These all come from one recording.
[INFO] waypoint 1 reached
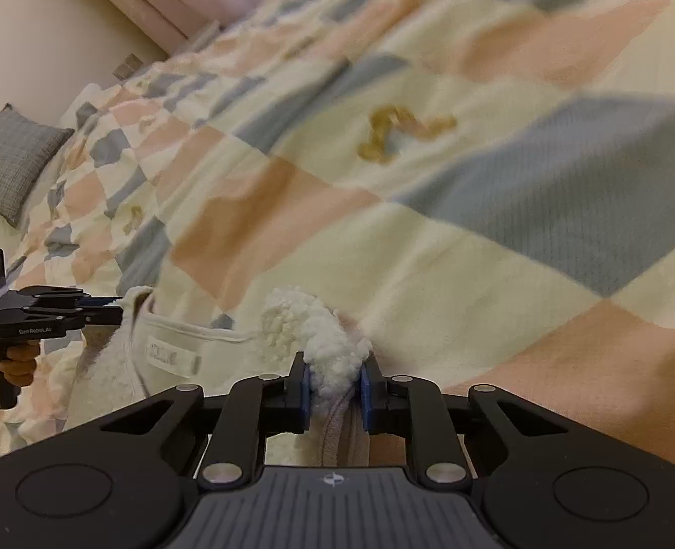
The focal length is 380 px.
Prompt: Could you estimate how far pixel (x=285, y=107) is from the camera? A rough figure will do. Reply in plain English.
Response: The depth of pixel (x=285, y=107) is 314mm.

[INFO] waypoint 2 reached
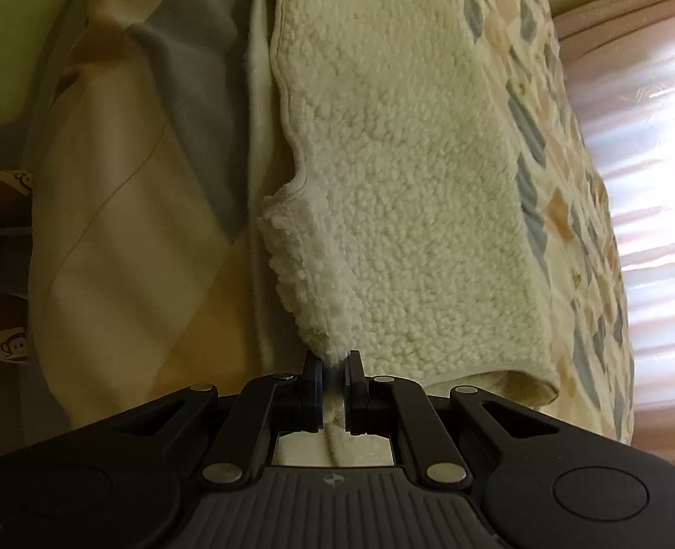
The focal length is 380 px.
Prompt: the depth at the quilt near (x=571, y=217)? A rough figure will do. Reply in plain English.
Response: The quilt near (x=571, y=217) appears at a camera distance of 628mm.

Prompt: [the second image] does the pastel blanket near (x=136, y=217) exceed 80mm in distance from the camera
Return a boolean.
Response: True

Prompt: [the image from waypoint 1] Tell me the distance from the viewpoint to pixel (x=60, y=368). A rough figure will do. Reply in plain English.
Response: The range from the camera to pixel (x=60, y=368) is 426mm.

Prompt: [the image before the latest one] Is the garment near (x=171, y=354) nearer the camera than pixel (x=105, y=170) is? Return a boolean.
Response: True

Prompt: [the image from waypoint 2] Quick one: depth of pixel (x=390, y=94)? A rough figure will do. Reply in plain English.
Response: Pixel (x=390, y=94) lies at roughly 226mm from the camera.

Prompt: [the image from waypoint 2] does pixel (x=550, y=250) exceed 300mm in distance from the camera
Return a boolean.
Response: True

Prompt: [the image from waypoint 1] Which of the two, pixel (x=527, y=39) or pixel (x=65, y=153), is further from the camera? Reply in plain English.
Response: Given pixel (x=527, y=39) and pixel (x=65, y=153), the farther one from the lens is pixel (x=65, y=153).

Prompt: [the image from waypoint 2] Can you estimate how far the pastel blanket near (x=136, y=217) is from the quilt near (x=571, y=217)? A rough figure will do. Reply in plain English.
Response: A straight line from the quilt near (x=571, y=217) to the pastel blanket near (x=136, y=217) would be 730mm long.

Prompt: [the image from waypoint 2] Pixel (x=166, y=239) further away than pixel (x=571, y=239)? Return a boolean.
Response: False

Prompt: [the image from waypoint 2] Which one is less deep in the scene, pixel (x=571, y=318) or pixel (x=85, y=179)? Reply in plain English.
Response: Checking pixel (x=571, y=318) against pixel (x=85, y=179), the one with less depth is pixel (x=85, y=179).

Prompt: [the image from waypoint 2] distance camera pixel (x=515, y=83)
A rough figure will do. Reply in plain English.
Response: The picture puts pixel (x=515, y=83) at a depth of 655mm.

